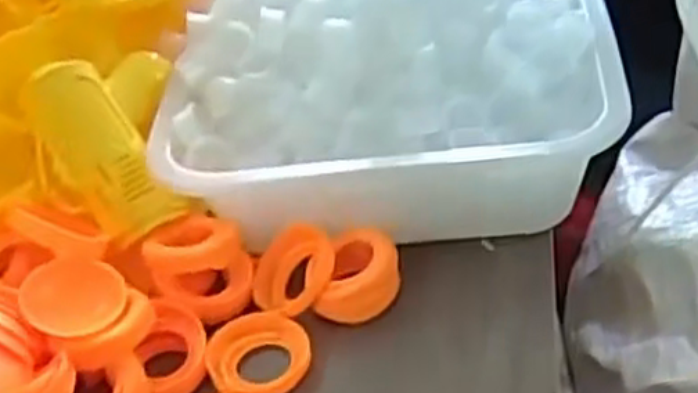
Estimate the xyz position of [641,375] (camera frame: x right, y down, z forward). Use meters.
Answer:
(0.184, 0.112, 0.594)

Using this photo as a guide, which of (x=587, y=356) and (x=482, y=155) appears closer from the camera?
(x=482, y=155)

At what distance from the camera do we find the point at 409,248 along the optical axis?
2.039 feet

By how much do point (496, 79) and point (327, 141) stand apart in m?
0.111

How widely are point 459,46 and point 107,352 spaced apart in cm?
27.5

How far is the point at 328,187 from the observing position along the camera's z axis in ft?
1.894

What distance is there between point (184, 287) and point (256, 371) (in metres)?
0.072

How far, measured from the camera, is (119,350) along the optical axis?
21.25 inches

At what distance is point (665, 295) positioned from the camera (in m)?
0.614

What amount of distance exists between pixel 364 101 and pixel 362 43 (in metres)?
0.039

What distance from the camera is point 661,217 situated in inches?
25.56

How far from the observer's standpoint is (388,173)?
563mm

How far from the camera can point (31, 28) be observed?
2.165 ft

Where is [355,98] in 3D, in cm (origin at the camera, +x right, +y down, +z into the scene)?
(0.5, -6.0, 61.1)

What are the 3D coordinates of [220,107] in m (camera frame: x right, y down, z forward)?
(-0.081, -0.057, 0.640)

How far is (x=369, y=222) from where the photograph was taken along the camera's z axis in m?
0.609

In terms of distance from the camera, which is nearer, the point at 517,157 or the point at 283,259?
the point at 517,157

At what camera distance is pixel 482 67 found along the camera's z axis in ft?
1.990

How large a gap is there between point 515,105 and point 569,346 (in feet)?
0.628

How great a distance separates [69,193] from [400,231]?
0.200 meters

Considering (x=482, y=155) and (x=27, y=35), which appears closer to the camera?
(x=482, y=155)
